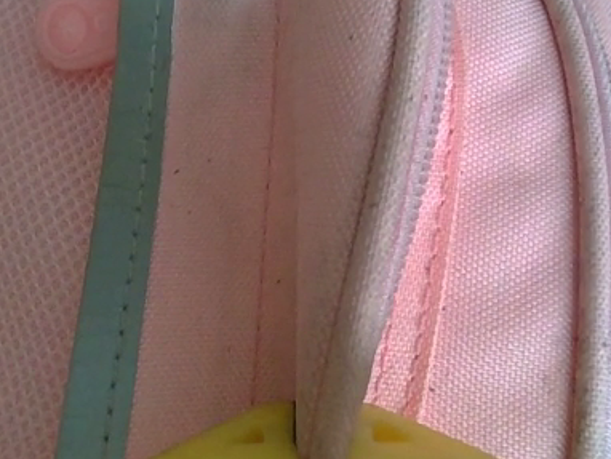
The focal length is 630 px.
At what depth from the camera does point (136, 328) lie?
4.15 inches

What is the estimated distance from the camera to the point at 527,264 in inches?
4.59

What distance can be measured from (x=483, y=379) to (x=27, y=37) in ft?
0.33

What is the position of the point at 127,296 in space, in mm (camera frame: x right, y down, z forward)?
(-30, 11, 106)

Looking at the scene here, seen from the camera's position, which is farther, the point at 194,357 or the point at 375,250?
the point at 194,357

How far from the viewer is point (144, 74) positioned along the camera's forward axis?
4.30 inches

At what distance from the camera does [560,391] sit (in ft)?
0.37

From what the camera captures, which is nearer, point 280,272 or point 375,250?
point 375,250

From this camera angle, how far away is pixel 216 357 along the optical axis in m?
0.11

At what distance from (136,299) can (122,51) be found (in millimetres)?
43

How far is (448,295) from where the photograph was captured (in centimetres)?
11.2

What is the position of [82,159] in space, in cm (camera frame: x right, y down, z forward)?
(-3.8, -1.2, 10.7)

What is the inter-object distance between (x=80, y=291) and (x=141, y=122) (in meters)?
0.03

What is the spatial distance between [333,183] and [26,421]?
2.57 inches

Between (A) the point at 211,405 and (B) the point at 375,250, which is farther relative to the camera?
(A) the point at 211,405

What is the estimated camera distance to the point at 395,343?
0.10m

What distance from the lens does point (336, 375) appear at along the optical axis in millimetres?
80

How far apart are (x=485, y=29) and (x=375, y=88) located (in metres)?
0.04

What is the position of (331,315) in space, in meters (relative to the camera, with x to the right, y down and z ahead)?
(0.003, 0.011, 0.083)

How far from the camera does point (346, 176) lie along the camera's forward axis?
0.279 ft

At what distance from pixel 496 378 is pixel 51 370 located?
0.08 meters
